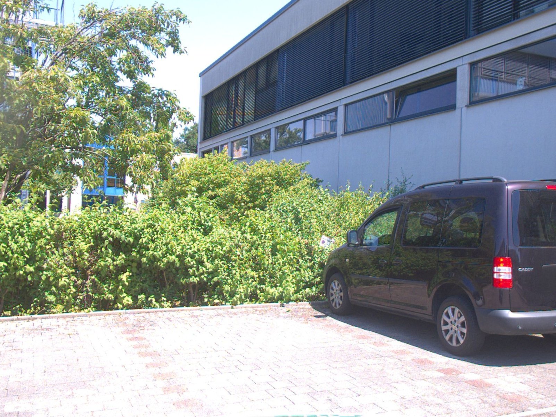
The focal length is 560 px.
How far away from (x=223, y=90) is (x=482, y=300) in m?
26.5

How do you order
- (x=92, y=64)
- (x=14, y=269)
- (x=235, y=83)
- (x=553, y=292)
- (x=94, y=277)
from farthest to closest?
(x=235, y=83) → (x=92, y=64) → (x=94, y=277) → (x=14, y=269) → (x=553, y=292)

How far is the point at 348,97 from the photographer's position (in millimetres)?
17974

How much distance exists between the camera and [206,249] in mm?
8525

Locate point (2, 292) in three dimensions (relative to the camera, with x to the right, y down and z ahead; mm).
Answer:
(-3778, 1094, 7768)

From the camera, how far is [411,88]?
50.2 ft

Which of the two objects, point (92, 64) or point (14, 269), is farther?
point (92, 64)

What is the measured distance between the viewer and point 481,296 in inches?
227

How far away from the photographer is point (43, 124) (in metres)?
10.4

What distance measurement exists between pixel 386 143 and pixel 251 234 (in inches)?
301

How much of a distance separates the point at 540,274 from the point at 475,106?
7830 mm

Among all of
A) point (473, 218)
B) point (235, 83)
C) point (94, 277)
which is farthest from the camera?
point (235, 83)

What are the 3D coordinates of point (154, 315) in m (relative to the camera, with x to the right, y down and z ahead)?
(-1.73, 1.43, 7.93)

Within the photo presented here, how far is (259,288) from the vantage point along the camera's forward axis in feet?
30.5

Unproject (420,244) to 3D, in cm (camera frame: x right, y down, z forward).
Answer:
(171, 41, 666)

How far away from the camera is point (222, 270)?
8679mm

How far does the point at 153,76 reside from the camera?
13153 mm

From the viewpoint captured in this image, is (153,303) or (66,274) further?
(153,303)

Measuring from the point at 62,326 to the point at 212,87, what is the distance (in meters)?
26.1

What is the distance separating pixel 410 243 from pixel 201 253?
3215 mm

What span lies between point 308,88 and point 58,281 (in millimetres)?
14681

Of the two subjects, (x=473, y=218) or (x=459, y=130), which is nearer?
(x=473, y=218)

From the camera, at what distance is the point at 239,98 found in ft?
94.1
